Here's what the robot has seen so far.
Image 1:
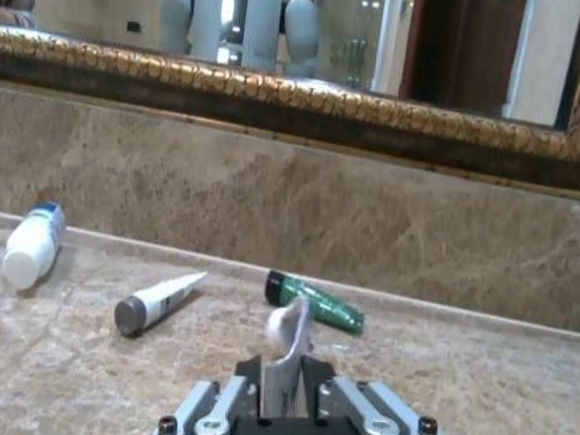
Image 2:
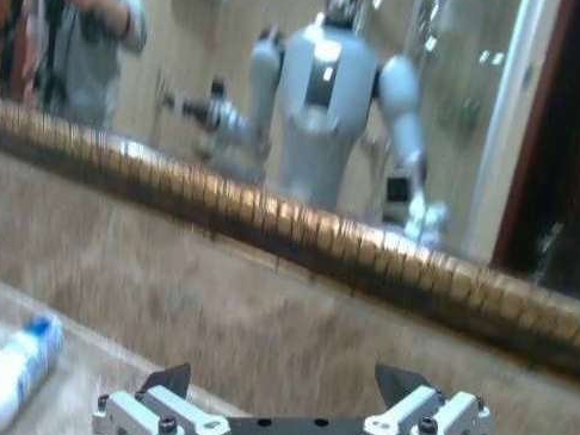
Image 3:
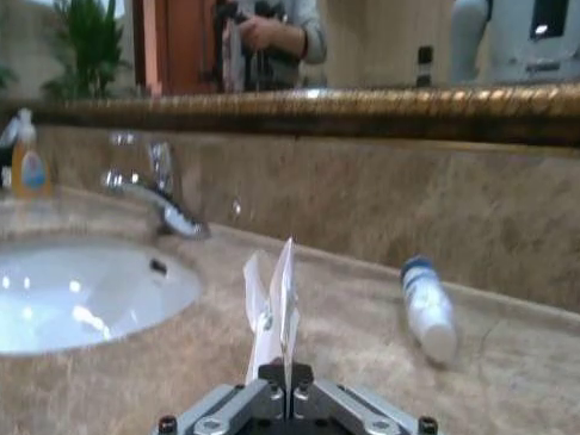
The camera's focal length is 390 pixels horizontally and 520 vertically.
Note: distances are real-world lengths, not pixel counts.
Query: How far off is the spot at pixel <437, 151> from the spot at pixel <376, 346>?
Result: approximately 226mm
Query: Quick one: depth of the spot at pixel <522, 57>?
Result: approximately 1088mm
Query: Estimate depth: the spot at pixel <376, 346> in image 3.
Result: approximately 351mm
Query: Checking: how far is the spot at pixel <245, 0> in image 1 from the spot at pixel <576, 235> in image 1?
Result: approximately 996mm
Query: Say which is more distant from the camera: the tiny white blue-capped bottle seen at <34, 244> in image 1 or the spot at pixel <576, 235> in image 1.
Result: the spot at pixel <576, 235> in image 1
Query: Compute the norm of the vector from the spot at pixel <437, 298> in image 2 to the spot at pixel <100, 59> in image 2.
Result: approximately 1617mm
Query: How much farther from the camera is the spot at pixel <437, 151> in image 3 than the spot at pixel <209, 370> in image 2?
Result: 86mm
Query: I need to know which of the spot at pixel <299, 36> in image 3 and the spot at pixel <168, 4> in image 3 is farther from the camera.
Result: the spot at pixel <168, 4> in image 3
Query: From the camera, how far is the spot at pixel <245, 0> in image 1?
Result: approximately 1197mm
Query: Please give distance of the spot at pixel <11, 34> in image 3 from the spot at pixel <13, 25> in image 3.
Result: approximately 22mm
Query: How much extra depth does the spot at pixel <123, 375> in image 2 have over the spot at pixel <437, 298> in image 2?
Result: approximately 54mm
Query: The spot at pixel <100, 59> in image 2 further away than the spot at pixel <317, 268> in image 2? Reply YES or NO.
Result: YES
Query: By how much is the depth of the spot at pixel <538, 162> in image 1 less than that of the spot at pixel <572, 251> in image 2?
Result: 593mm
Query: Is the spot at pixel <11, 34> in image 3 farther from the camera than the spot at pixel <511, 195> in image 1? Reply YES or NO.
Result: YES
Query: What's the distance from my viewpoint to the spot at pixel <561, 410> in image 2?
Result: approximately 326mm
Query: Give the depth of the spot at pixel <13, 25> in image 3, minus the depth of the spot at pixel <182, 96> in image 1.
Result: 755mm
